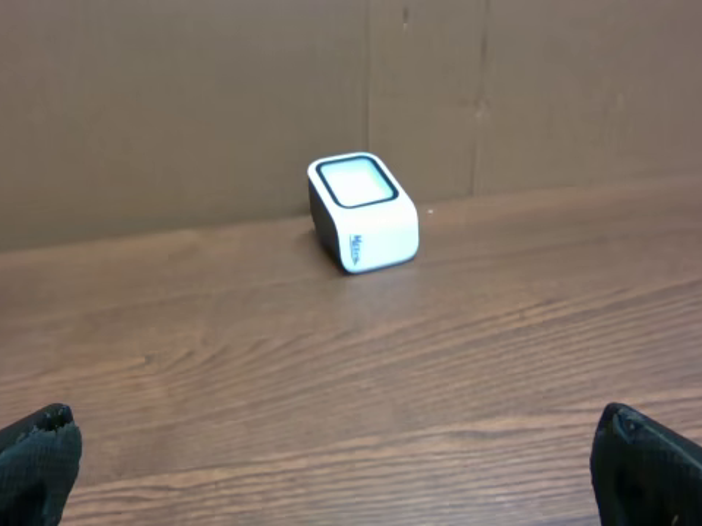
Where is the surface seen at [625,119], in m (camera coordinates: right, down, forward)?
(0.369, -0.195, 0.673)

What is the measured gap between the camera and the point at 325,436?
0.316m

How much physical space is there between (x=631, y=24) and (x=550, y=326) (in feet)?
1.432

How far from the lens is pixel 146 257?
0.544 m

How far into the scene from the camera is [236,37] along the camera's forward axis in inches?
20.70

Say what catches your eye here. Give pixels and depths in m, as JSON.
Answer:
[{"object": "scanner", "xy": [361, 215], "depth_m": 0.479}]

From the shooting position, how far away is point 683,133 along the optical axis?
704 mm

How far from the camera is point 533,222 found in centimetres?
59.4

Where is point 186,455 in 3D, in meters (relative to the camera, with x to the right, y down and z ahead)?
(-0.108, 0.126, 0.302)

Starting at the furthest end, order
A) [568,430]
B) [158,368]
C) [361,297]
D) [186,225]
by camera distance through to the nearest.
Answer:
[186,225], [361,297], [158,368], [568,430]

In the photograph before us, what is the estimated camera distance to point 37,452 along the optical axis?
0.077 meters

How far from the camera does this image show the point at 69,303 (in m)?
0.465

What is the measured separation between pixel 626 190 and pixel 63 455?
0.735m

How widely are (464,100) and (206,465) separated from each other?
1.697 feet

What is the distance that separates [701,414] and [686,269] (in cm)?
20.8

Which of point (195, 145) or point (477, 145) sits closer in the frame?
point (195, 145)

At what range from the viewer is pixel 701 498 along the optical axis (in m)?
0.071

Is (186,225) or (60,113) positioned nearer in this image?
(60,113)
